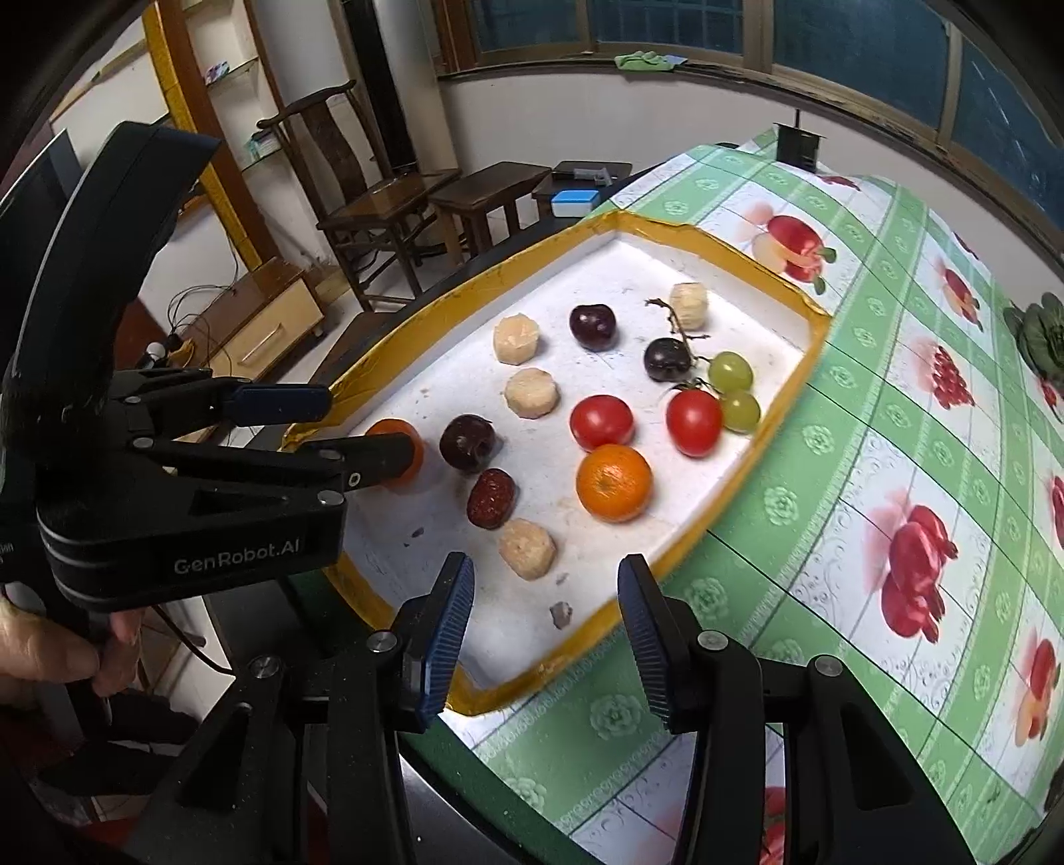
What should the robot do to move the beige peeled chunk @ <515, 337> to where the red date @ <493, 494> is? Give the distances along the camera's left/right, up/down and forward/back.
Left 8 millimeters, down 89 millimeters, back 43 millimeters
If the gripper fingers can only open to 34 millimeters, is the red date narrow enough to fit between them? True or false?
True
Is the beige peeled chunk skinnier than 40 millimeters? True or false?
True
